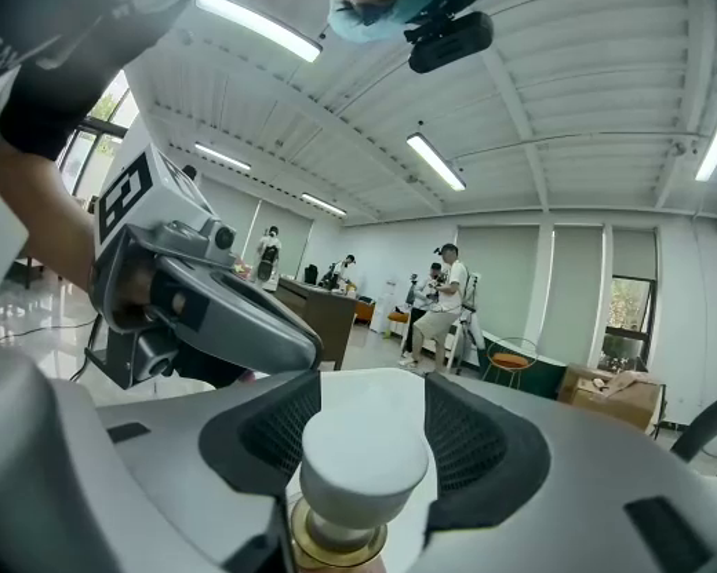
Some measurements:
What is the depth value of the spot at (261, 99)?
It's about 212 cm away.

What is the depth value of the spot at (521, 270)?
It's about 289 cm away.

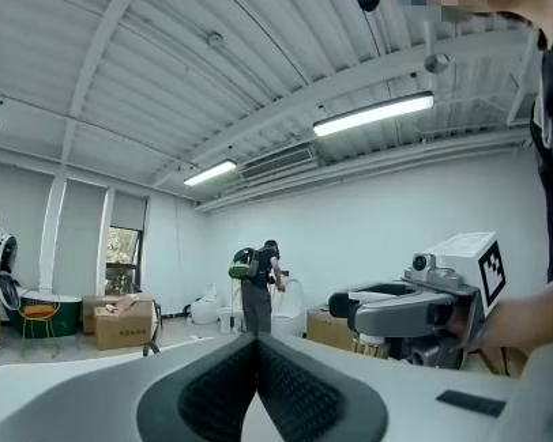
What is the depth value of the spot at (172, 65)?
It's about 153 cm away.

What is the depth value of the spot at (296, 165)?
It's about 307 cm away.

